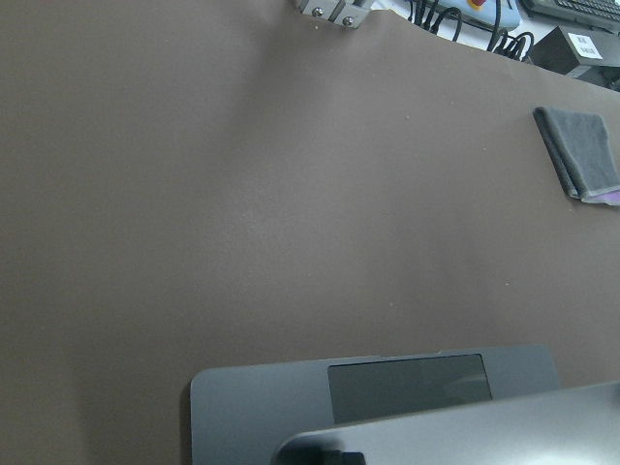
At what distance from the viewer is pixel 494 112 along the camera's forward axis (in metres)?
0.493

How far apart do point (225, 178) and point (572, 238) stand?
1.238ft

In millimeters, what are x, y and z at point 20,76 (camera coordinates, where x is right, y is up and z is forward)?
(-172, 94, 266)

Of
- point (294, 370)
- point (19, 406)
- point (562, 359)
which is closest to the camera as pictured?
point (19, 406)

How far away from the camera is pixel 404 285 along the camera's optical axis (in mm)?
345

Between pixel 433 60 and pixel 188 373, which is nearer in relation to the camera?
pixel 188 373

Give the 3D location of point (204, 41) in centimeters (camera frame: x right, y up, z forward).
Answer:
(-8.0, 14.7, 34.1)

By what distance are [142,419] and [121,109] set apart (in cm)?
18.8

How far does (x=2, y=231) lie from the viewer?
23.3cm

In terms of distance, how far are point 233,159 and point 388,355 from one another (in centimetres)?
17.5

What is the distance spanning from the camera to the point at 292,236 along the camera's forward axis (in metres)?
0.313

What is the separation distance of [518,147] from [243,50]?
316mm

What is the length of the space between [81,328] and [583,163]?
54.1cm

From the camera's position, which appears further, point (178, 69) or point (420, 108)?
point (420, 108)

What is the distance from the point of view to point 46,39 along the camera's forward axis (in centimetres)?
28.2

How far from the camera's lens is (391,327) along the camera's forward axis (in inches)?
12.78

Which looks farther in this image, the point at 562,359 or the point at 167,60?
the point at 562,359

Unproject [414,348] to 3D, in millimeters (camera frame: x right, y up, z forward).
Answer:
(76, -83, 327)

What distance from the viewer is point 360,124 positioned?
15.24 inches

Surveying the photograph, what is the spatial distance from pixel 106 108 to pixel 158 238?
9.2cm

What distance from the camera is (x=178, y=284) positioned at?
0.870 feet

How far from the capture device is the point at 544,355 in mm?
379

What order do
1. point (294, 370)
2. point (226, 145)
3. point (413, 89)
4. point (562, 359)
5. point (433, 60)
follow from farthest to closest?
point (433, 60) → point (413, 89) → point (562, 359) → point (226, 145) → point (294, 370)
